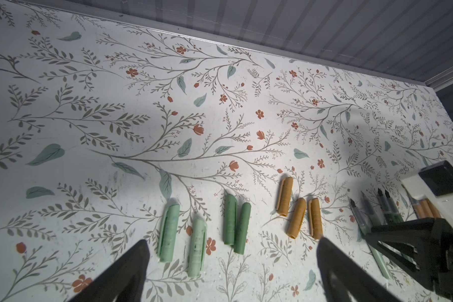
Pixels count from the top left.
1. In which lateral direction, left or right, does the pale green pen cap at column 172, row 213 sit relative to the gripper?
left
2. Distance the end effector must still advance to draw even with the pale green pen cap at column 172, row 213, in cm? Number only.
8.5
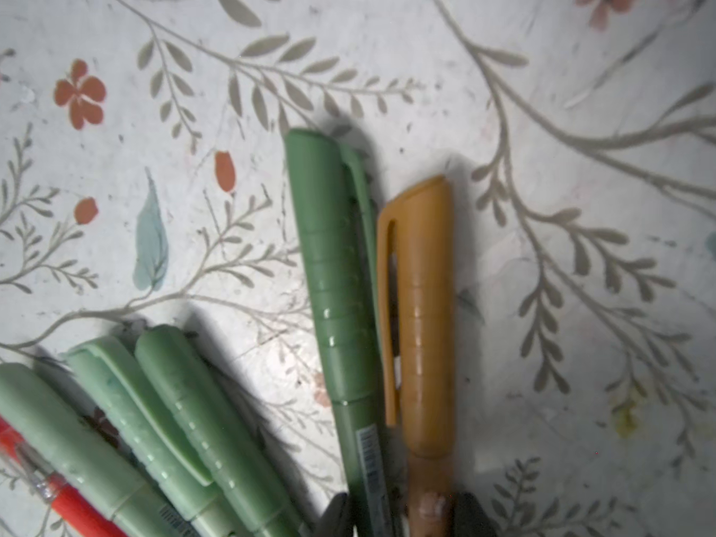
3. In which lateral direction, left or right, does the green pen at column 327, row 170 sit relative to the gripper?
left
4. Distance the end effector must still advance to draw even with the green cap at column 112, row 378, in cm? Number only.
1.6
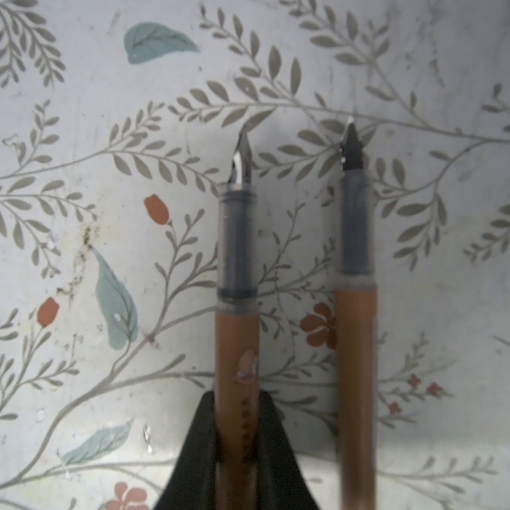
5. In which lateral direction, left or right, does the gold-brown pen at column 356, row 299 sit relative to the gripper?
right
